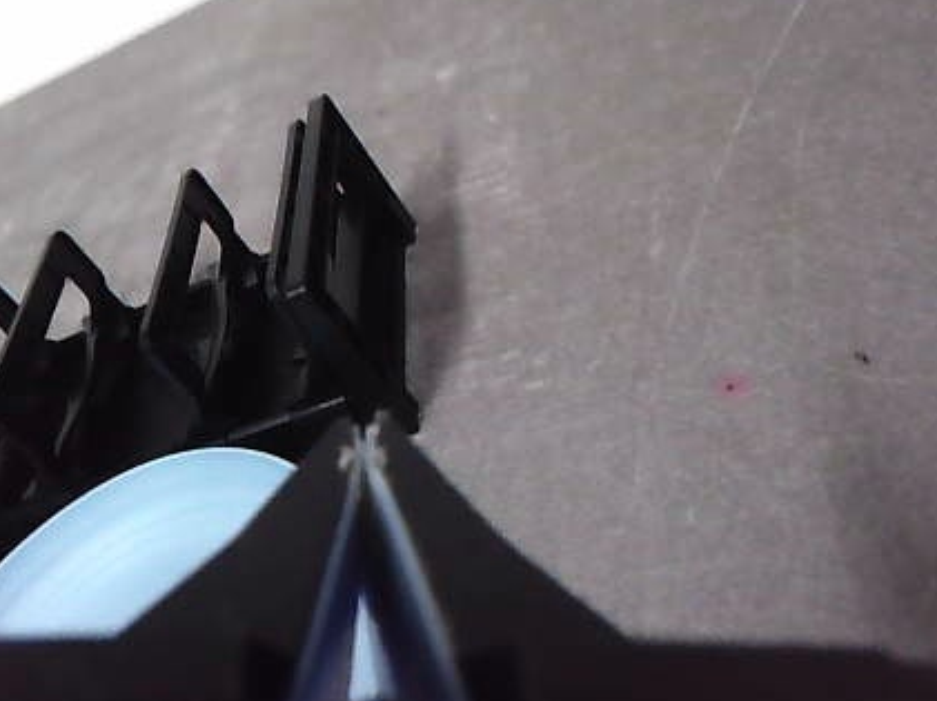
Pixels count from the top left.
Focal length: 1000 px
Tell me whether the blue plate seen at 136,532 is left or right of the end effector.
Left for the blue plate seen at 136,532.

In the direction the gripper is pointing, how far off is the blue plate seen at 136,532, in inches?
I'd say 7.9 in.

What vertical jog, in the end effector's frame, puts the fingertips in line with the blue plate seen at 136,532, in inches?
Approximately 6.5 in down.

